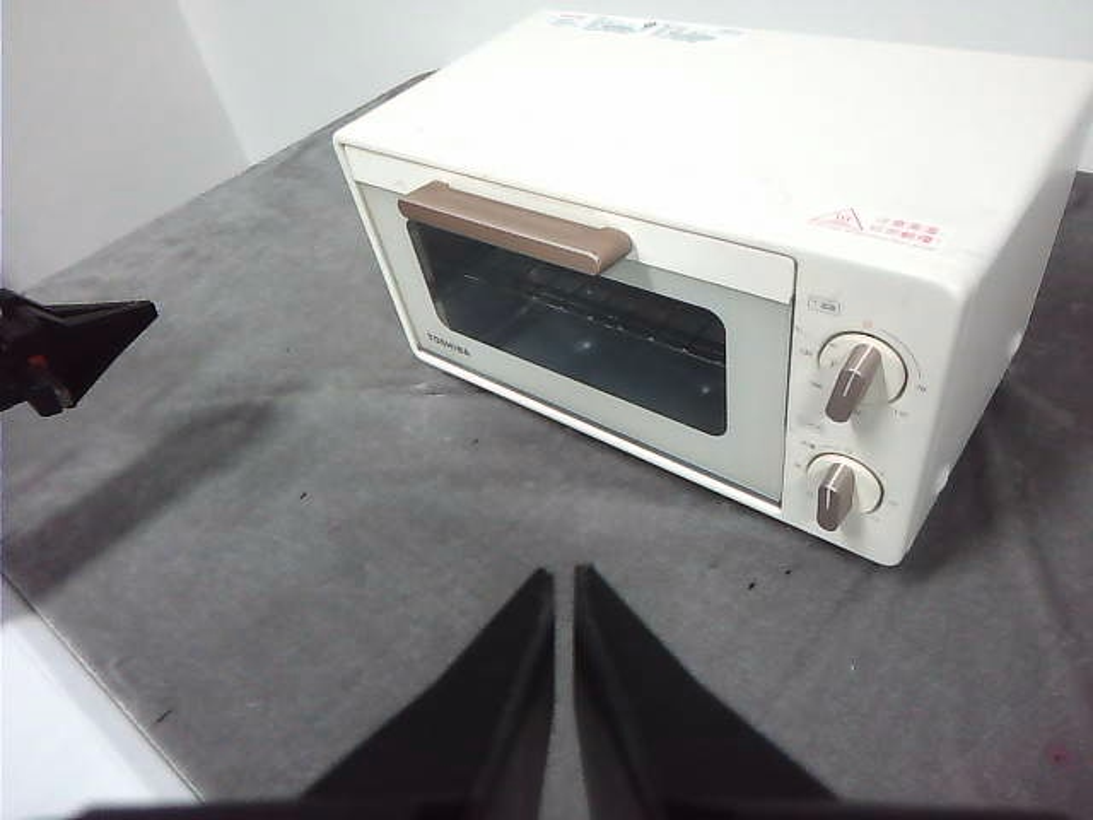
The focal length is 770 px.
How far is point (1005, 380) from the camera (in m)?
0.510
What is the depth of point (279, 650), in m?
0.447
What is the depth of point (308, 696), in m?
0.423
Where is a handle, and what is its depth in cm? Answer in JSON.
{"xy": [574, 246], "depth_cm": 36.5}
